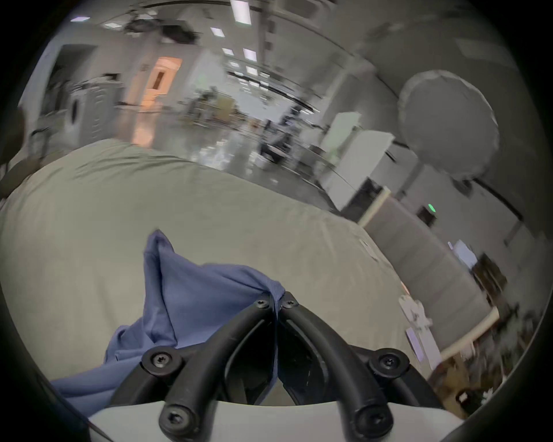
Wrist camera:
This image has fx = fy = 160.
**Find the depth of point 240,152. Use m. Roughly is fine.**
3.6 m

**Order point 252,224 and point 348,325 by distance to the camera: which is closest?**
Point 348,325

**For this image, determine the depth of point 163,110. Use m. Roughly is fine.**
4.3 m

**What's the z-distance of point 373,151 from the camera? Use m. Roughly is fine.**
2.4 m

**How far is point 227,227 from where the picture was taken? Use m. Roughly is fine.**
0.5 m

